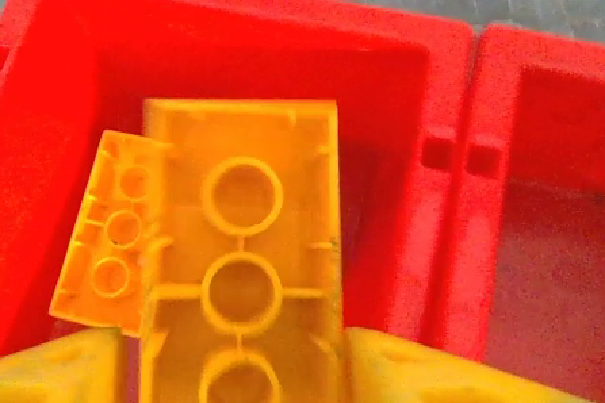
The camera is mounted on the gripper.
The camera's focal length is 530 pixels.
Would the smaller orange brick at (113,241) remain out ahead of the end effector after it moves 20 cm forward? no
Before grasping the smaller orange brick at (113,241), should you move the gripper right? no
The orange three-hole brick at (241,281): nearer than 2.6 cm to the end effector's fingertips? yes
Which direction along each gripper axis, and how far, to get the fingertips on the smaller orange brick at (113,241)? left by 3.9 cm, down by 2.8 cm, forward by 7.3 cm
